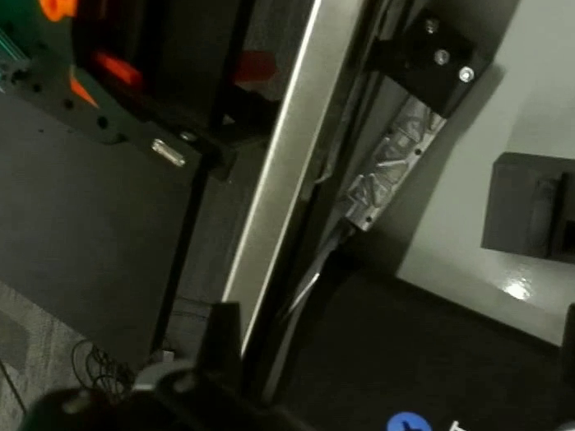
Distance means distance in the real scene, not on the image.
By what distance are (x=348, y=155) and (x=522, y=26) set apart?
93mm

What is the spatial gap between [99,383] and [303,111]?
5.457 ft

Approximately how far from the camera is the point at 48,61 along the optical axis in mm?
345

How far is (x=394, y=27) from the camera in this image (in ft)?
0.812

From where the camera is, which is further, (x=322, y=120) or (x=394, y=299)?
(x=394, y=299)

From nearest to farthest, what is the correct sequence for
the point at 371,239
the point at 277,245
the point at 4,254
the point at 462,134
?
the point at 277,245
the point at 462,134
the point at 371,239
the point at 4,254

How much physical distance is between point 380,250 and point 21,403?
6.573ft

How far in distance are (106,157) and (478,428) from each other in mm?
251

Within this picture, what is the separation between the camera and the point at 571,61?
0.241 meters

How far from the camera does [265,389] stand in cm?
28.9

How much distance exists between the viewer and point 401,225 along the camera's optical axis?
28.9 cm

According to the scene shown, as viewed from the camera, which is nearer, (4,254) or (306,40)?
(306,40)

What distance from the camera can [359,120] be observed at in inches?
10.67

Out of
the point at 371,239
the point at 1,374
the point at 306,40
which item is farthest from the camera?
the point at 1,374

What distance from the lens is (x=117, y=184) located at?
1.190 feet

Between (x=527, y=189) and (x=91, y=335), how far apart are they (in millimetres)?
304

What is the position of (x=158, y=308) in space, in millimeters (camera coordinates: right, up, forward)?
(-81, -59, 377)

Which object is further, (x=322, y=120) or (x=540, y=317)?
(x=540, y=317)

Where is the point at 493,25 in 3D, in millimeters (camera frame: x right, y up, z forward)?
(85, 78, 250)

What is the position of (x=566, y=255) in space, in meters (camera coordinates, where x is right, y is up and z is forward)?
(0.107, -0.015, 0.230)

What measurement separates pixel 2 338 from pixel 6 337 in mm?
22

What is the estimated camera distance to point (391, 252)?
295mm

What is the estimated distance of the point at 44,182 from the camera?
0.392 meters
